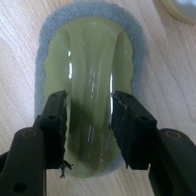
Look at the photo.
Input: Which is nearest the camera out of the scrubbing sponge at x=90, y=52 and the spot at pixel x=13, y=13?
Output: Of the scrubbing sponge at x=90, y=52 and the spot at pixel x=13, y=13, the lower depth value goes to the scrubbing sponge at x=90, y=52.
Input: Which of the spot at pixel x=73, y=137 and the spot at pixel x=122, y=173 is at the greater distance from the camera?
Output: Out of the spot at pixel x=73, y=137 and the spot at pixel x=122, y=173, the one further from the camera is the spot at pixel x=122, y=173.
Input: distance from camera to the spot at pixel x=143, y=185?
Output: The spot at pixel x=143, y=185 appears at a camera distance of 18.2 centimeters.
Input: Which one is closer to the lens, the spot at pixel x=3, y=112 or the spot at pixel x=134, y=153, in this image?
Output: From the camera's viewpoint, the closer of the spot at pixel x=3, y=112 and the spot at pixel x=134, y=153 is the spot at pixel x=134, y=153.
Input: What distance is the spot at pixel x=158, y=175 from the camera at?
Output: The camera's distance to the spot at pixel x=158, y=175 comes out to 7.1 centimeters.
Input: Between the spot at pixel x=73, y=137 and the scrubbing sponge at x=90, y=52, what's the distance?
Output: The spot at pixel x=73, y=137 and the scrubbing sponge at x=90, y=52 sit about 5.5 centimeters from each other.
